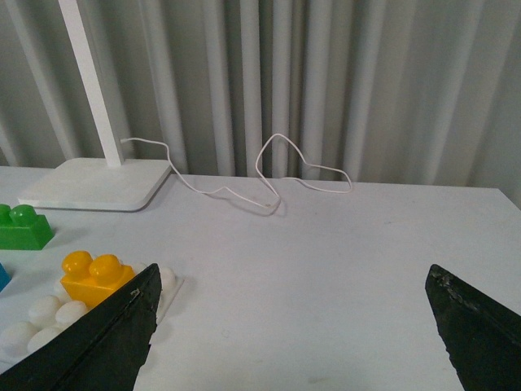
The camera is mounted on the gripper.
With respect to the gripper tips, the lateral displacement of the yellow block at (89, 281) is 0.167 meters left.
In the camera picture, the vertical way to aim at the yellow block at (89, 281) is down.
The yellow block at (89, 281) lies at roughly 0.300 meters from the camera.
